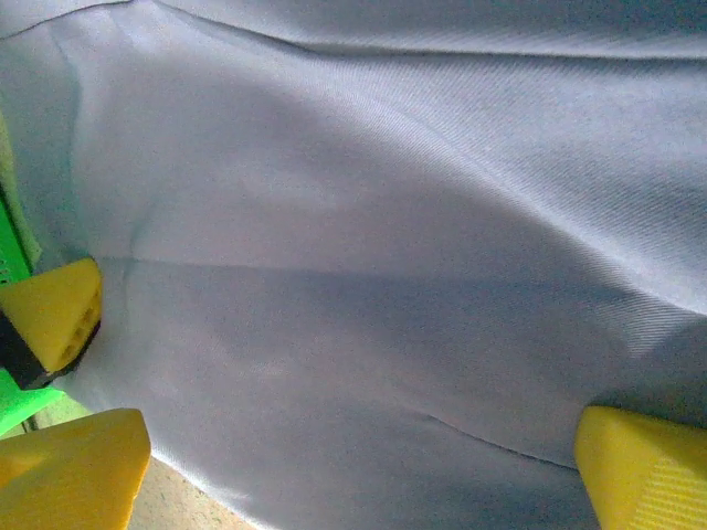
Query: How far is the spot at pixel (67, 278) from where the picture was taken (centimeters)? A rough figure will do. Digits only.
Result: 24
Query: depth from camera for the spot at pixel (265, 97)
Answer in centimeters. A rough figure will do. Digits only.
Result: 13
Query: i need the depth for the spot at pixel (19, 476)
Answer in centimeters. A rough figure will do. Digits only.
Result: 6
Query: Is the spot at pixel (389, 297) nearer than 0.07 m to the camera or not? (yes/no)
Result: no
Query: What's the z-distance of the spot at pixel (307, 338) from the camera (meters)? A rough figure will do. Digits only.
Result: 0.14
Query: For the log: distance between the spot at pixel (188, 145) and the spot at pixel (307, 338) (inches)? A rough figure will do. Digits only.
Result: 3
